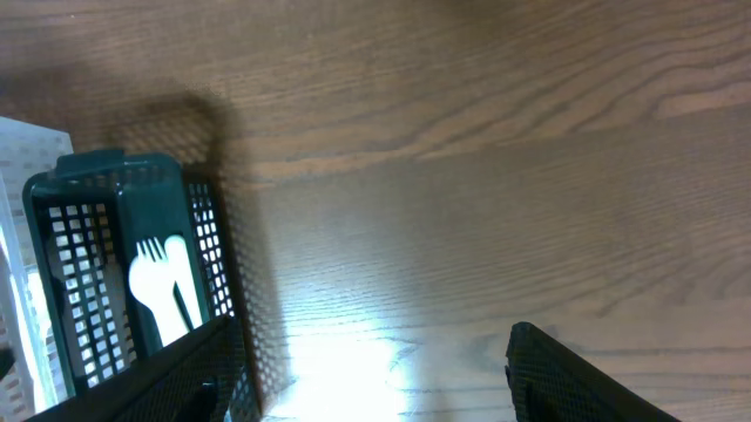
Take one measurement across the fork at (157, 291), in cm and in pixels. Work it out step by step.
True span ≈ 3.9 cm
Edges: (137, 299), (174, 286)
Span in the image = √((174 - 137)² + (299 - 286)²) = 39 px
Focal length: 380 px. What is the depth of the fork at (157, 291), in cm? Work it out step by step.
Depth = focal length · true span / span in the image = 380 · 3.9 / 39 = 38.0 cm
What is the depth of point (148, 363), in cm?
6.6
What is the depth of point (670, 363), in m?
0.364
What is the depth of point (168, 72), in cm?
37.1
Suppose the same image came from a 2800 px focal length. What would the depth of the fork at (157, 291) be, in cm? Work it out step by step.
Depth = focal length · true span / span in the image = 2800 · 3.9 / 39 = 280.0 cm
